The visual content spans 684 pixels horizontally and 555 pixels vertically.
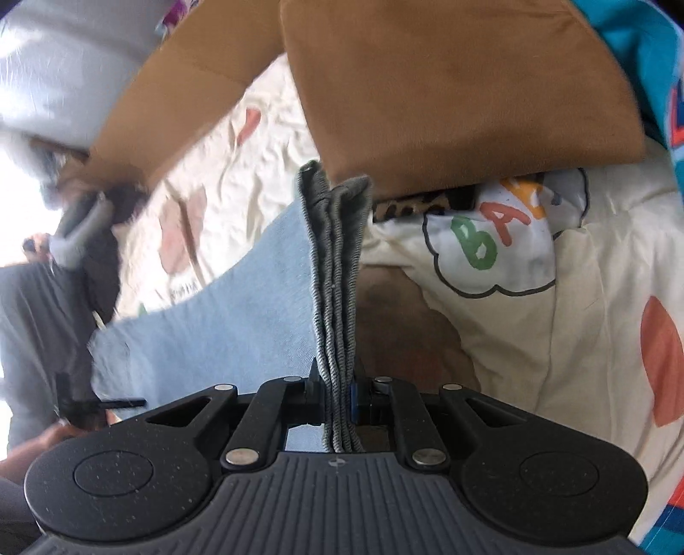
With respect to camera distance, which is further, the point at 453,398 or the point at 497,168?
the point at 497,168

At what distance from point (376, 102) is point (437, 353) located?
0.214 m

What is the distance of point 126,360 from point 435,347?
0.705m

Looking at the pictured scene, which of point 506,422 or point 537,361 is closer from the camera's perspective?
point 506,422

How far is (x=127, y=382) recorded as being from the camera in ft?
1.980

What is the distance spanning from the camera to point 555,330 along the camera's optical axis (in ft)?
0.654

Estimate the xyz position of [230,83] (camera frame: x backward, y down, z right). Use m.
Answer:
(-0.493, -0.401, -0.216)

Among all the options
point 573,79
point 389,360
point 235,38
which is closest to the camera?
point 573,79

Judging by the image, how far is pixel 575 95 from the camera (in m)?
0.138

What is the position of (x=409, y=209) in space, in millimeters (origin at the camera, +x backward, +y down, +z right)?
(-257, -67, 58)

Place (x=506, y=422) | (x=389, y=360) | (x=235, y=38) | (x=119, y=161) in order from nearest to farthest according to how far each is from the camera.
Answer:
1. (x=506, y=422)
2. (x=389, y=360)
3. (x=235, y=38)
4. (x=119, y=161)

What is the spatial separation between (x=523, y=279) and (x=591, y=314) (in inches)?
2.51

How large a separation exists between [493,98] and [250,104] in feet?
1.477

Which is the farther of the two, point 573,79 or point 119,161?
point 119,161

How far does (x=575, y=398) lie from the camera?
18.1cm

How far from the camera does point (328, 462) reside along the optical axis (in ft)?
0.183

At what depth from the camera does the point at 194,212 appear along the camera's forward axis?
1.745 ft

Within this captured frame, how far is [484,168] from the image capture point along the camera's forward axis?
20.0 centimetres

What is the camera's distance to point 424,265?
267mm

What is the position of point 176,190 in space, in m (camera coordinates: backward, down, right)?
(-0.600, -0.214, -0.360)

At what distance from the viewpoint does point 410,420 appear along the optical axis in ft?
0.228

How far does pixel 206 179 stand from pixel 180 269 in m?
0.174
